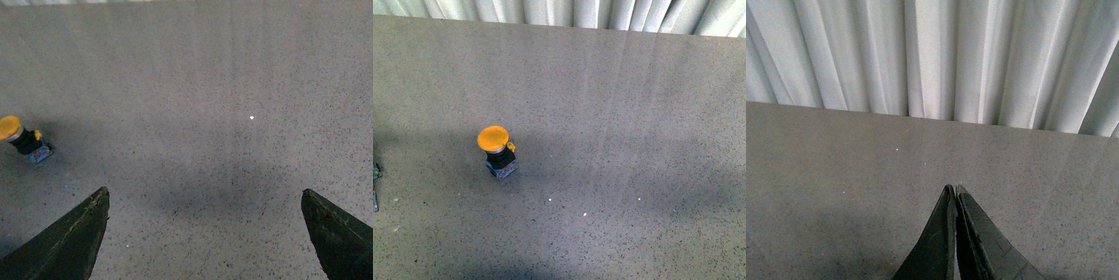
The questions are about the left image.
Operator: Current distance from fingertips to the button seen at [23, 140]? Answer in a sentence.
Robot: The gap from the gripper tips to the button seen at [23, 140] is around 31.7 cm.
